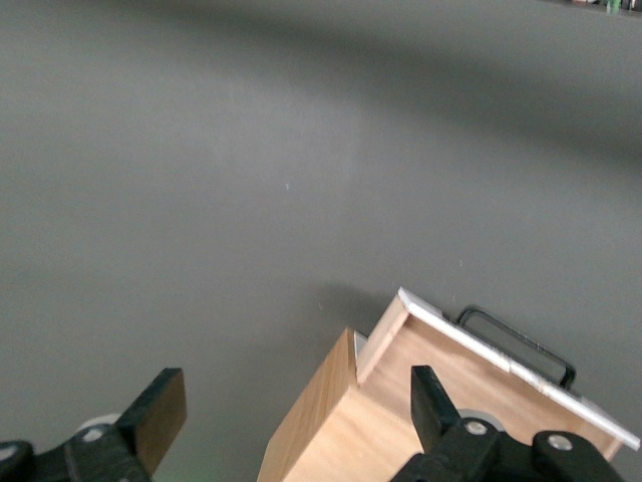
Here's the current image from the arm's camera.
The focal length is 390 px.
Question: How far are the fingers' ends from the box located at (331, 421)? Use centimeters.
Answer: Approximately 31.8 cm

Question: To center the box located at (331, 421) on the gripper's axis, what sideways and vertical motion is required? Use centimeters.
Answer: 1.8 cm right, 16.6 cm down

